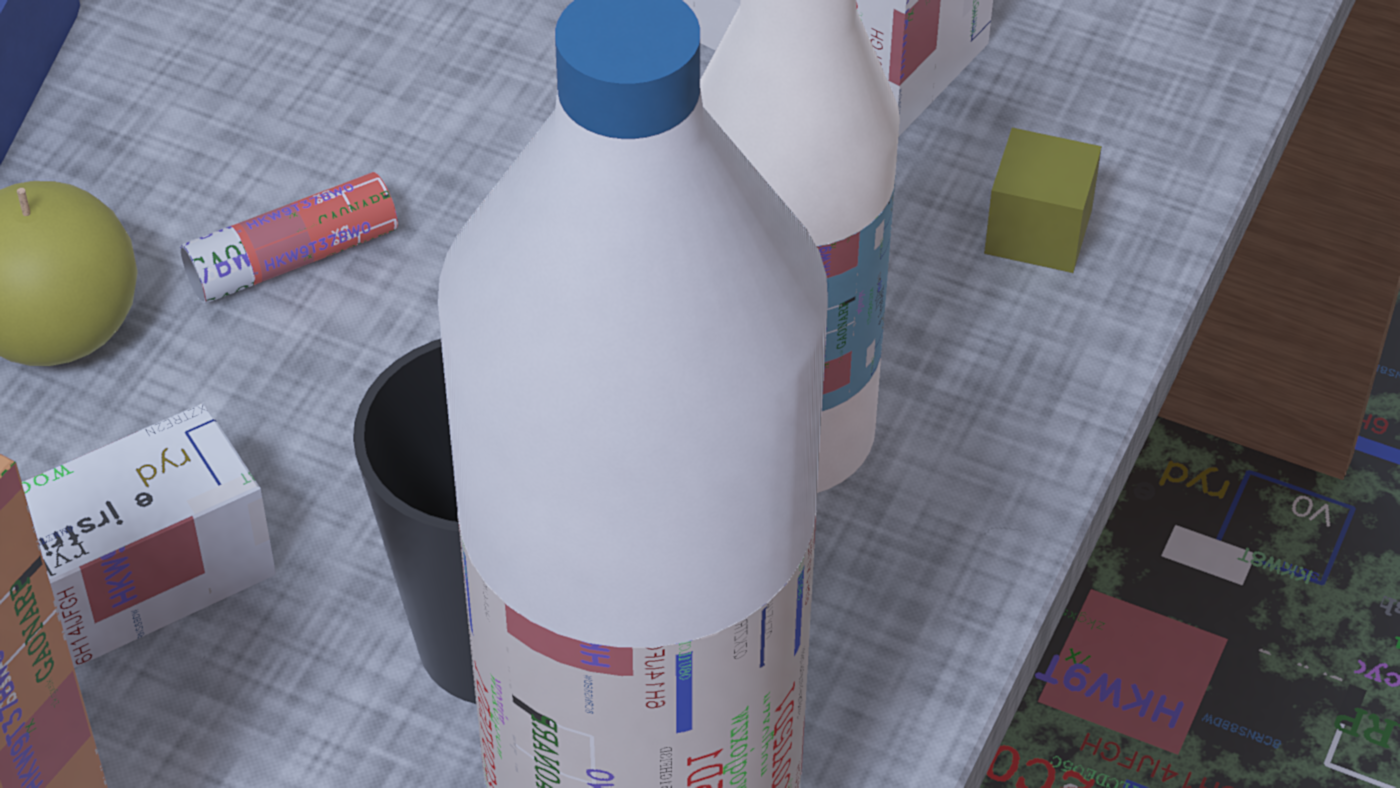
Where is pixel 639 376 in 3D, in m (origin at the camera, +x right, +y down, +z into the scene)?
(-0.013, -0.004, 0.624)

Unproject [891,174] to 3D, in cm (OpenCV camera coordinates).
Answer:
(5.5, -6.3, 83.1)

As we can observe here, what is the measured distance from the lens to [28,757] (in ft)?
2.395

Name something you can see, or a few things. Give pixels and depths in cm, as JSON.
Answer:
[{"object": "cube", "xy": [1042, 200], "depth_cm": 95.6}]

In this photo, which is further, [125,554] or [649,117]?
[125,554]

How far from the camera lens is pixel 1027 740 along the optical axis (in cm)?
172.0

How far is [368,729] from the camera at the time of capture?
0.859 metres

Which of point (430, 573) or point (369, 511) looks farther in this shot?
point (369, 511)

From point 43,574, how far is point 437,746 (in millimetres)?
185

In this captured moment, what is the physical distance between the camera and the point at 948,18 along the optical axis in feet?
3.296

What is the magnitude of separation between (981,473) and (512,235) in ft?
1.072

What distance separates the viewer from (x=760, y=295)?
2.072 feet

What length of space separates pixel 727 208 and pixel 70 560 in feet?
0.995

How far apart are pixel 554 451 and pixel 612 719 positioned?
10.1 centimetres

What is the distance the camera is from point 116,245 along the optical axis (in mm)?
926

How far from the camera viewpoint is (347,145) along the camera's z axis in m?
1.014

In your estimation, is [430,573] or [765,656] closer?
[765,656]

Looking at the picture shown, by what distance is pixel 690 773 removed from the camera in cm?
73.5
